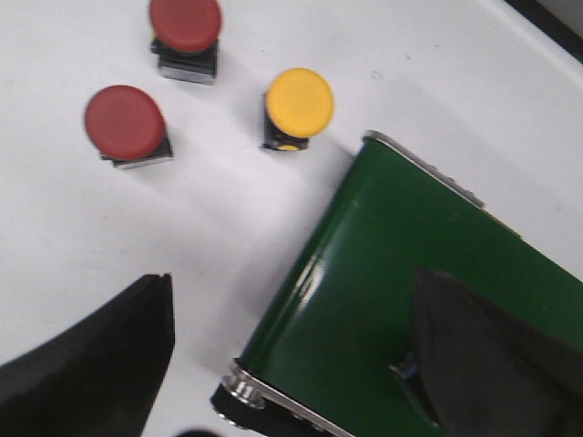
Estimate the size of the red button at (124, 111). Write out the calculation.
True size ≈ 3.8 cm
Edges: (124, 86), (124, 159)
Size in the image = 159 - 86 = 73 px
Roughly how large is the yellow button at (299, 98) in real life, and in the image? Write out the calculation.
True size ≈ 3.8 cm
Edges: (299, 68), (299, 137)
Size in the image = 137 - 68 = 69 px
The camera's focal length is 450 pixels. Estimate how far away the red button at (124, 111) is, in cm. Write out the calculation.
Depth = focal length × true size / size in the image = 450 × 3.8 / 73 = 23.4 cm
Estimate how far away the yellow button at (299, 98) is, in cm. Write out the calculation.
Depth = focal length × true size / size in the image = 450 × 3.8 / 69 = 24.8 cm
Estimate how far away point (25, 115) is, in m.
0.286
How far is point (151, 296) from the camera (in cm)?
10.2
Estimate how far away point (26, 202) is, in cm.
28.4
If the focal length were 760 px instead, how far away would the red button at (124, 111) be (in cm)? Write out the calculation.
Depth = focal length × true size / size in the image = 760 × 3.8 / 73 = 39.6 cm
